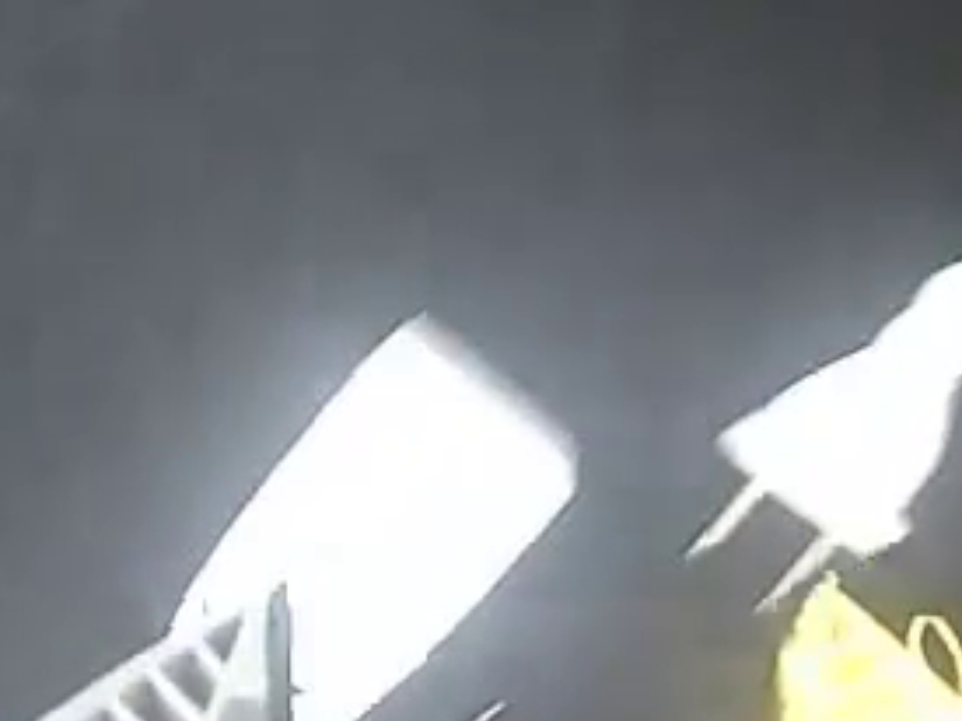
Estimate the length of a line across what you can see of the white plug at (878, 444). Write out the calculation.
True size ≈ 2.3 cm
Edge pixels: (821, 367), (917, 496)
Size in the image = √((917 - 821)² + (496 - 367)²) = 161 px
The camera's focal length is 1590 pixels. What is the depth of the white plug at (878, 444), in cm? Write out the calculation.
Distance = focal length × true size / size in the image = 1590 × 2.3 / 161 = 22.7 cm
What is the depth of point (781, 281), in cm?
21.7
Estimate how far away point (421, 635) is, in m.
0.226
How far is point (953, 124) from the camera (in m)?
0.212
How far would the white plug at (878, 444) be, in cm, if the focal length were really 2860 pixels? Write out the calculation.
Distance = focal length × true size / size in the image = 2860 × 2.3 / 161 = 40.9 cm
